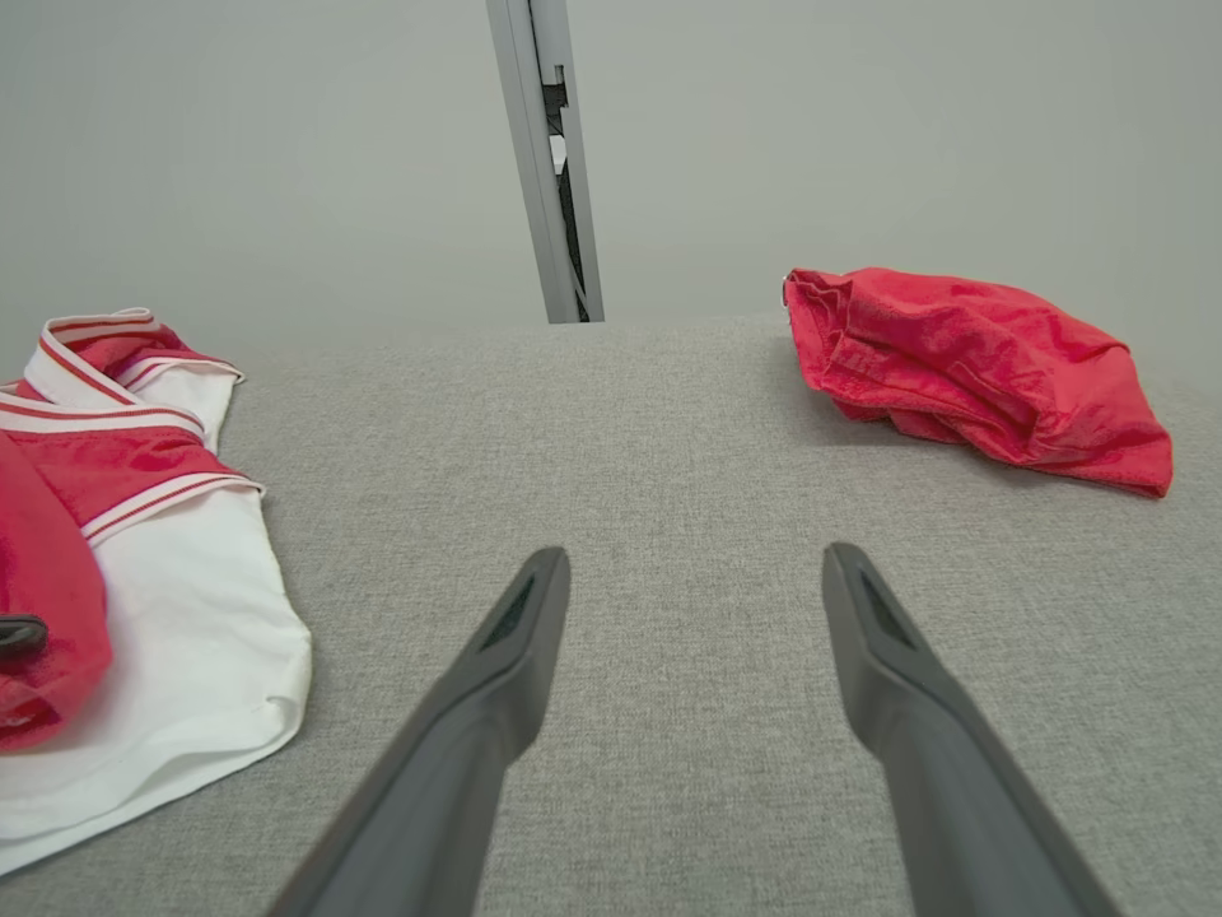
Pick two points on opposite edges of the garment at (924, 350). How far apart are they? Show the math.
Physical size: about 16.0 cm
Edges: (788, 311), (1154, 416)
Size in pixels = sqrt((1154 - 788)^2 + (416 - 311)^2) = 381 px
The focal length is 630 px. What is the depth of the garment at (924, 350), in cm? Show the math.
Depth = focal length * physical size / size in pixels = 630 * 16.0 / 381 = 26.5 cm
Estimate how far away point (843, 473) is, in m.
0.27
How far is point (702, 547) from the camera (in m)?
0.23
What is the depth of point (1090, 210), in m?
0.68
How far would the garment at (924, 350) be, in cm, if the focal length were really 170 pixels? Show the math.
Depth = focal length * physical size / size in pixels = 170 * 16.0 / 381 = 7.1 cm
